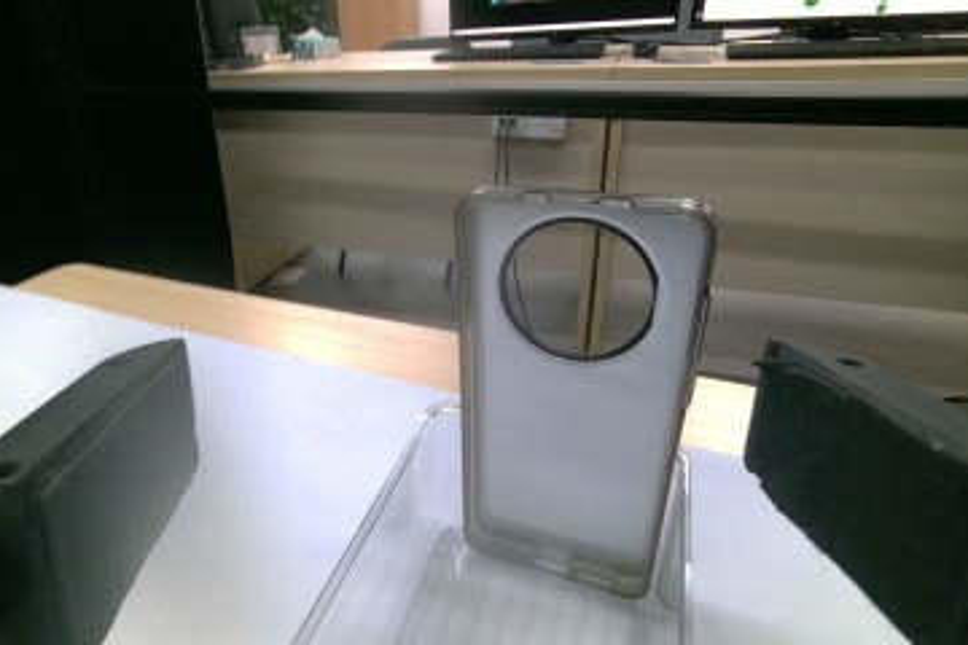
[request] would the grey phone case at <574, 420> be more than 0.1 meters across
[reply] no
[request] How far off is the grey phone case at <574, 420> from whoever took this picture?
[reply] The depth is 0.215 meters.
